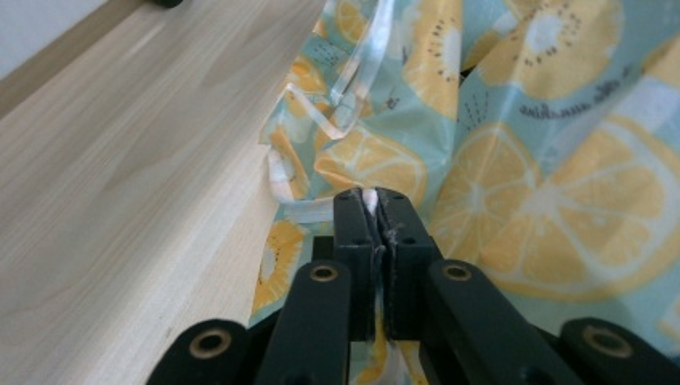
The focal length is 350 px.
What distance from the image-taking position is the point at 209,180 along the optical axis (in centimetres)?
19.9

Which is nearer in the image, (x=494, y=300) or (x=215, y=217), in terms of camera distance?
(x=494, y=300)

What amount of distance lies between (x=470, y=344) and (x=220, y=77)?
226 millimetres

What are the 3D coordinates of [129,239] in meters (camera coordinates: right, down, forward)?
(-0.108, 0.024, 0.178)

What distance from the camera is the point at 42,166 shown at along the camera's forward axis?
185mm

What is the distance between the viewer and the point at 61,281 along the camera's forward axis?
0.539 ft

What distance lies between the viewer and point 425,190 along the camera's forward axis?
6.15 inches

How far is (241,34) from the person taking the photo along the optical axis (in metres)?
0.250

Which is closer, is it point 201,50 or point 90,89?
point 90,89

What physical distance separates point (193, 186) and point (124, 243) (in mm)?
44

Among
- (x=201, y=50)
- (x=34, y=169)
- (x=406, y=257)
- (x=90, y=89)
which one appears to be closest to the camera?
(x=406, y=257)

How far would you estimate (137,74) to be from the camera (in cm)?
21.9

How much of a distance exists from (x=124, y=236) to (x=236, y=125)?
0.290 ft

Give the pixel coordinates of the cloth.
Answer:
(512, 161)

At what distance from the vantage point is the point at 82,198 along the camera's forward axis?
182mm

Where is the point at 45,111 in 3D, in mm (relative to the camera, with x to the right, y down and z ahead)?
(-168, -47, 197)

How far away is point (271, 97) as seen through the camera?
0.760 feet
